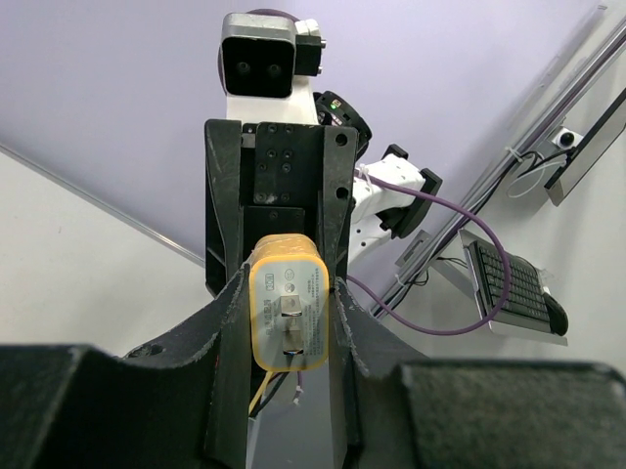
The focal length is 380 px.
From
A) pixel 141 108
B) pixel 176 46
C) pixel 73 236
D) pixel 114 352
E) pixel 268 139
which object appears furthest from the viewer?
pixel 141 108

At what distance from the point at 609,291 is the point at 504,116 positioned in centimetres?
58.7

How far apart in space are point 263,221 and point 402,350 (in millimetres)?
169

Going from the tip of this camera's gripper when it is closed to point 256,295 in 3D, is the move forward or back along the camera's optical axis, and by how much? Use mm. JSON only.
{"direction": "back", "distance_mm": 22}

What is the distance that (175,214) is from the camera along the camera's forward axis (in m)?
0.864

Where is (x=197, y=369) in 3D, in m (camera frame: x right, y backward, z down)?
(-0.019, -0.062, 0.022)

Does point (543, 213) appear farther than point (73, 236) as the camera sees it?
Yes

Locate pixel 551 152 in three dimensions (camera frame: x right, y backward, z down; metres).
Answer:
(0.434, -0.687, -0.153)

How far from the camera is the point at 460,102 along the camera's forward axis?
77.0 cm

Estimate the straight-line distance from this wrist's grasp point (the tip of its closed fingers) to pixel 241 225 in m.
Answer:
0.073

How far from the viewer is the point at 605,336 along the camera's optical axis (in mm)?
1046

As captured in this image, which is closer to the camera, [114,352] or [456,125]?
[114,352]

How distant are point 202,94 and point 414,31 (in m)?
0.428

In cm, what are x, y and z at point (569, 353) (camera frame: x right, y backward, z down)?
(73.8, -108.2, 33.2)

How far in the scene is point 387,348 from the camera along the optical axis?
3.12 inches

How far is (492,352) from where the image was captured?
1097mm

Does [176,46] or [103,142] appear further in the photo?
[103,142]

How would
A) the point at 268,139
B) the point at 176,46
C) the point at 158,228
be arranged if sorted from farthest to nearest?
the point at 158,228, the point at 176,46, the point at 268,139

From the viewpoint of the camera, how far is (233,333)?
9.1 centimetres

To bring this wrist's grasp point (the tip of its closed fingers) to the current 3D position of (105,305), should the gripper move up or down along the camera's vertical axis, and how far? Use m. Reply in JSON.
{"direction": "down", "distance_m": 0.087}

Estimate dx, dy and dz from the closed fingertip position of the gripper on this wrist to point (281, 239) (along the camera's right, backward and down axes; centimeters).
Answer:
(-0.6, -0.3, -1.7)

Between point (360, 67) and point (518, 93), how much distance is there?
322 mm

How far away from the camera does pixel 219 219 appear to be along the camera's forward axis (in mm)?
203

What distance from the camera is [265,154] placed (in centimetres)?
23.1

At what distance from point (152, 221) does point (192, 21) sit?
427 mm

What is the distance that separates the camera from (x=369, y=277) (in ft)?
3.036

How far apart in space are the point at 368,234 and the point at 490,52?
0.466 meters
